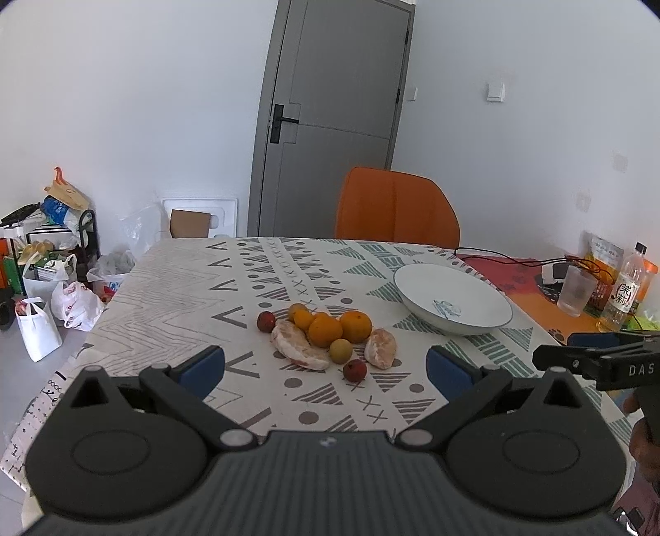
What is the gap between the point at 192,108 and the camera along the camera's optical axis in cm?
142.4

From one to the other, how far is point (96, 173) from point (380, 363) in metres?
1.906

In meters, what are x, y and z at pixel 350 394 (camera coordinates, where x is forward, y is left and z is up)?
(0.296, -0.023, -0.120)

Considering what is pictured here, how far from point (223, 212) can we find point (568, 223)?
172.6 centimetres

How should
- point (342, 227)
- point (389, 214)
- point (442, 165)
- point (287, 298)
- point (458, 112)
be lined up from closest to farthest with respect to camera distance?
1. point (287, 298)
2. point (342, 227)
3. point (389, 214)
4. point (458, 112)
5. point (442, 165)

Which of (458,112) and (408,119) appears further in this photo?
(408,119)

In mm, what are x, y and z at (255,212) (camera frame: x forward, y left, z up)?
(1808, 439, 383)

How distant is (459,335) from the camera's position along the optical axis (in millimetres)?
404

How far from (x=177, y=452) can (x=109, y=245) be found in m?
2.052

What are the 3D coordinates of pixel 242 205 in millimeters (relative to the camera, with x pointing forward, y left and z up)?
(1776, 510, 422)

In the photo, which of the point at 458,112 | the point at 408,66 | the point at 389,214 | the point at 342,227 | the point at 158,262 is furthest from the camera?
the point at 408,66

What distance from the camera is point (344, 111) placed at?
1688 mm

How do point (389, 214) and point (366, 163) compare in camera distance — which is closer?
point (389, 214)

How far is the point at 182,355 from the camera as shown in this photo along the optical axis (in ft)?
0.989

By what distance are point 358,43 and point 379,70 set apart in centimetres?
22.9

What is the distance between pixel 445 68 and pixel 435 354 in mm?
1770

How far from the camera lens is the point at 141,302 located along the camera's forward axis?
369mm

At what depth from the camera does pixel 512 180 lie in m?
1.030

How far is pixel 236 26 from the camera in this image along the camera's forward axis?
1260 mm

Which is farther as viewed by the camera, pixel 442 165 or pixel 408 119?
pixel 408 119

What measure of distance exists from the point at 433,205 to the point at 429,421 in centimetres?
107.0

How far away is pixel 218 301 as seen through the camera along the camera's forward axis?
0.405 m

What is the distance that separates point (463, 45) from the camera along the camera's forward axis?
44.77 inches
